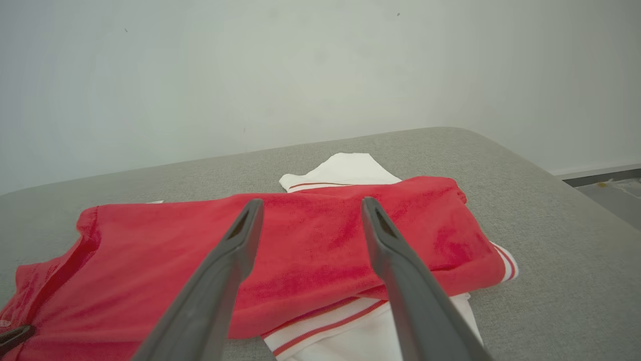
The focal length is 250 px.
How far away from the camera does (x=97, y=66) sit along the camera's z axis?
0.524 metres

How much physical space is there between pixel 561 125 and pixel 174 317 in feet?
3.159

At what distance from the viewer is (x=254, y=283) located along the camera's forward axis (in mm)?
196

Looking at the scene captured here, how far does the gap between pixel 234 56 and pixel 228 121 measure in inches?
5.71

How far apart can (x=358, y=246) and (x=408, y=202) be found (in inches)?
2.54

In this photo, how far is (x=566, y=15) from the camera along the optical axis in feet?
1.744

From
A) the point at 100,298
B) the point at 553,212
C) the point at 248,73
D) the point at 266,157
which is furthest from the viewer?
the point at 248,73

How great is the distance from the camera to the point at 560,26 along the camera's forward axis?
1.783 ft

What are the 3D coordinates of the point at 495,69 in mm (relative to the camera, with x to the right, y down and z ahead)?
(423, -315, 586)

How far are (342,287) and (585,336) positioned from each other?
17.2cm

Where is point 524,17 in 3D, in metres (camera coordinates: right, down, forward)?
(0.460, -0.413, 0.532)

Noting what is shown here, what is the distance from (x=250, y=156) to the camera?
439mm

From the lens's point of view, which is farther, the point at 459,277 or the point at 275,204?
the point at 275,204

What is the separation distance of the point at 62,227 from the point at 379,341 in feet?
1.343

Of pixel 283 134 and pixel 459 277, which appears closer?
pixel 459 277

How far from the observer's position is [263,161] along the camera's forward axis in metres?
0.414

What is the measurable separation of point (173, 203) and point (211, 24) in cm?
42.6

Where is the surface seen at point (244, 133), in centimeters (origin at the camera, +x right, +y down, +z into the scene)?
(-19.7, -16.9, 62.4)

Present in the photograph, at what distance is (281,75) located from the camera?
0.563 meters

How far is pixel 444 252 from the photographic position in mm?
191

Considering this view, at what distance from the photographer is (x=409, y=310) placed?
0.217ft

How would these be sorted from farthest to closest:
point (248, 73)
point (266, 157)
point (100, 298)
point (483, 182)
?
point (248, 73), point (266, 157), point (483, 182), point (100, 298)

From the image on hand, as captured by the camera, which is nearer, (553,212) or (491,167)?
(553,212)
